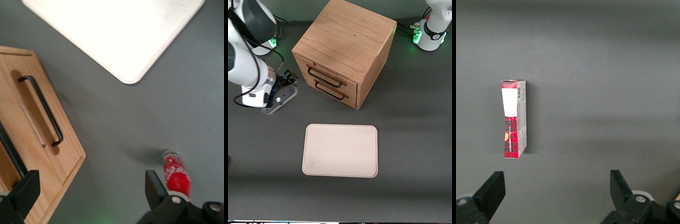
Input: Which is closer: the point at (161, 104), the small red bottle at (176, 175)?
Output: small red bottle at (176, 175)
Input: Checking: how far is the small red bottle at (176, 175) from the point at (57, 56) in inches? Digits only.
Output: 16.6
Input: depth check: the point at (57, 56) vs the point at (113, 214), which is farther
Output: point at (113, 214)
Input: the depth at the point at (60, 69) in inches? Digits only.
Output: 19.4
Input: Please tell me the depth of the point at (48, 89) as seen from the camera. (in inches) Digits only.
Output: 19.2
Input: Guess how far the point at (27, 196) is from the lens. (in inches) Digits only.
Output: 4.6
